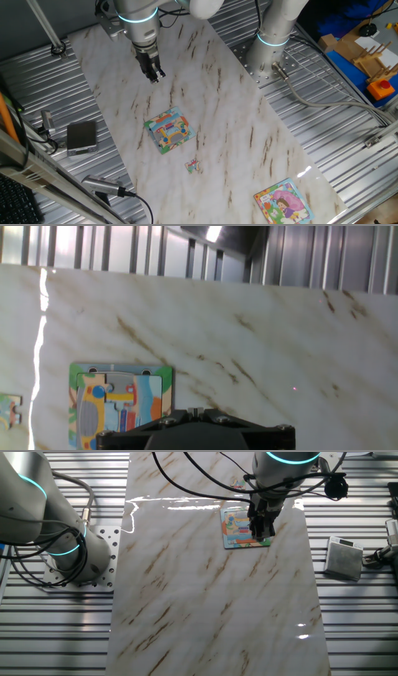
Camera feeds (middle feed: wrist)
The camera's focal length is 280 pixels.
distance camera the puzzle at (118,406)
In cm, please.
39.7 cm
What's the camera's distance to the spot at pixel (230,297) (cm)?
38.6 cm
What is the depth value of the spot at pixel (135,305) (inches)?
15.6 in
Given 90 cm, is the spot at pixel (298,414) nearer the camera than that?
yes
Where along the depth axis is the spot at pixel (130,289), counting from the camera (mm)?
395 mm
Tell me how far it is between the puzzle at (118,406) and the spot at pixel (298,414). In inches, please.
9.8 in
